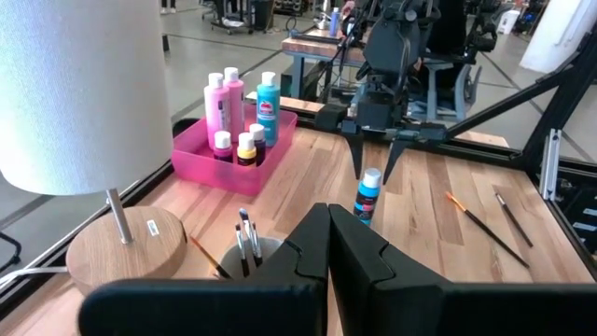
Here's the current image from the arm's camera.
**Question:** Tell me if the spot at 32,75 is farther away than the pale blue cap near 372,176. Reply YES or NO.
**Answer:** NO

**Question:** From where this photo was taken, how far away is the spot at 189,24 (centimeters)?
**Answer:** 547 cm

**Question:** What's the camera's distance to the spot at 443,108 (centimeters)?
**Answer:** 197 cm

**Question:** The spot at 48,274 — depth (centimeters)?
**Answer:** 38 cm

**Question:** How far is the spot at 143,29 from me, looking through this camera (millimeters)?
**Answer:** 250 mm

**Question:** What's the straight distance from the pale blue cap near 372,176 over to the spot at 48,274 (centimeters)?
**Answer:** 45 cm

